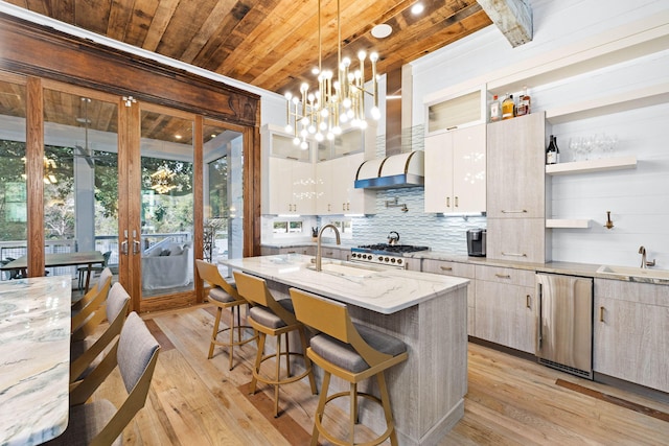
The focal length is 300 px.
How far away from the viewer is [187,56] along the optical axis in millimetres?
3994

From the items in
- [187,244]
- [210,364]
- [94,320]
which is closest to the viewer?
[94,320]

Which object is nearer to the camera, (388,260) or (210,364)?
(210,364)

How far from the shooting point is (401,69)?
4254 millimetres

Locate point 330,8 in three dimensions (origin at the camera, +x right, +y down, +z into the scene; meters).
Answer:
(-0.04, -2.15, 3.02)

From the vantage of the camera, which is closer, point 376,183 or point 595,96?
point 595,96

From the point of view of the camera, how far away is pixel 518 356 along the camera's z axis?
281cm

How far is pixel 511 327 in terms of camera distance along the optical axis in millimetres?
2777

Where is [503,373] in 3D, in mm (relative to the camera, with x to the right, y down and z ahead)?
(1412, 1259, 2525)

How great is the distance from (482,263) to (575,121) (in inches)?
63.9

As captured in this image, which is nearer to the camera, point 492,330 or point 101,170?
point 492,330

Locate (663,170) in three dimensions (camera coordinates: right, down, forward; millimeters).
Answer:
(2676, -425, 2457)

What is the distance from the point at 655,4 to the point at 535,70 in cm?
89

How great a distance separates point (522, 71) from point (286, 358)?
11.3ft

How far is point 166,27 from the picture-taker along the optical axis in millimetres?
3363

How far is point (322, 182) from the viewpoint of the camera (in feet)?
17.1

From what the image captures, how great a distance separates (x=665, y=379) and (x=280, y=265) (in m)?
2.89

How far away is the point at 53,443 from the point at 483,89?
4.05 metres

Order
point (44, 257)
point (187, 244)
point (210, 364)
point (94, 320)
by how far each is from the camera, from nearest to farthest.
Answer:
point (94, 320), point (210, 364), point (44, 257), point (187, 244)

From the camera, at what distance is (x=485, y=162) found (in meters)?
3.20

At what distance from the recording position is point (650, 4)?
2508 mm

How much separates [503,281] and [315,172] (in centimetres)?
351

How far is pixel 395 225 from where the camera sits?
173 inches
